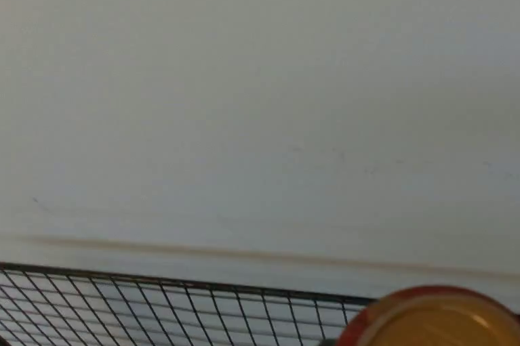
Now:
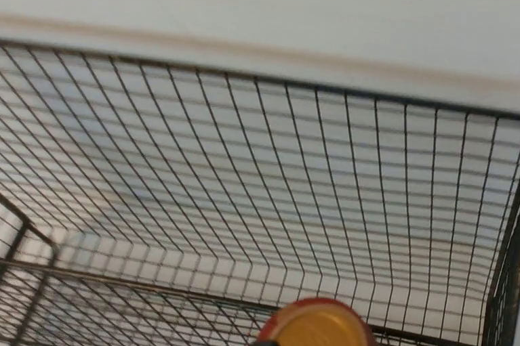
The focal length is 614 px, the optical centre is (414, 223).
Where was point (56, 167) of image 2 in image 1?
out of view
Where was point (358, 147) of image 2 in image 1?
hidden
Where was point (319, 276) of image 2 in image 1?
out of view
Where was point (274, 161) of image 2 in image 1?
out of view
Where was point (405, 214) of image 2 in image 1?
out of view
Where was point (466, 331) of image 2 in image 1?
out of view
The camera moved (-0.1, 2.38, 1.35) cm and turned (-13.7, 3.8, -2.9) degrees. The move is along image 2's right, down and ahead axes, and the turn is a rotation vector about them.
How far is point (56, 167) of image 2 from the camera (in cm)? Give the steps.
Same point in image 1: out of view, so can't triangulate
Estimated depth ≈ 47.6 cm
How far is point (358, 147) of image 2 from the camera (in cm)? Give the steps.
Same point in image 1: hidden, so can't triangulate
Estimated depth ≈ 39.6 cm
